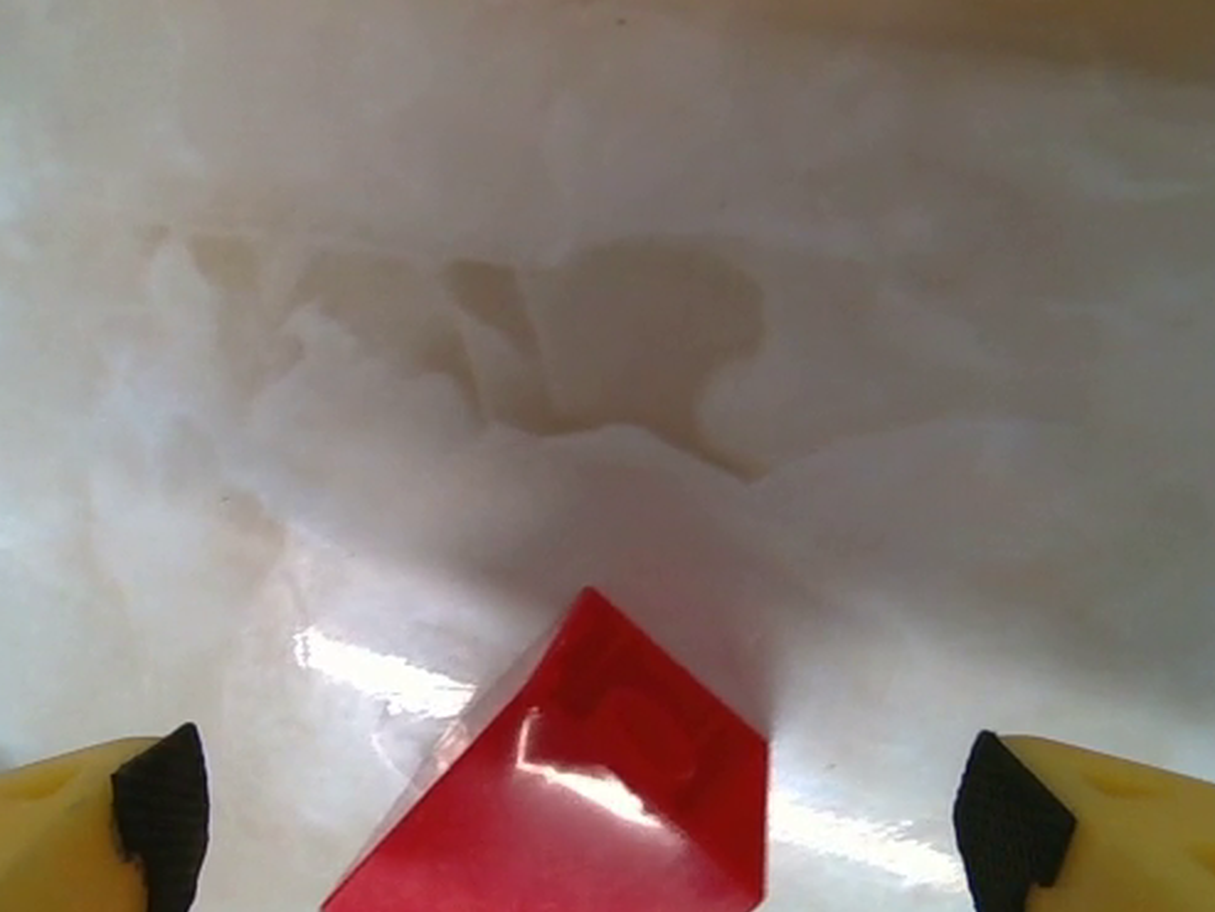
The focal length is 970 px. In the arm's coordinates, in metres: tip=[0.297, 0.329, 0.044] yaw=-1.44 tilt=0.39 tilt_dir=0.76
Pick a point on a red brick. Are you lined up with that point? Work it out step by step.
Red brick: pixel (560, 829)
Spot straight below the gripper: (613, 710)
Offset right in the picture ≈ -0.005 m
Offset up in the picture ≈ -0.012 m
Picture right, in the arm's axes = (cos(yaw), sin(yaw)) = (cos(-1.44), sin(-1.44)) = (0.130, -0.991)
Picture up, in the arm's axes = (-sin(yaw), cos(yaw)) = (0.991, 0.130)
Move = offset right * picture right + offset up * picture up = -0.005 * (0.130, -0.991) + (-0.012) * (0.991, 0.130) = (-0.013, 0.003) m
Goal = tip + move = (0.297, 0.329) + (-0.013, 0.003) = (0.284, 0.332) m
Length of the move = sqrt((-0.013)^2 + 0.003^2) = 0.013 m
Lined up (within 0.02 m)? 0.013 < 0.02, so yes
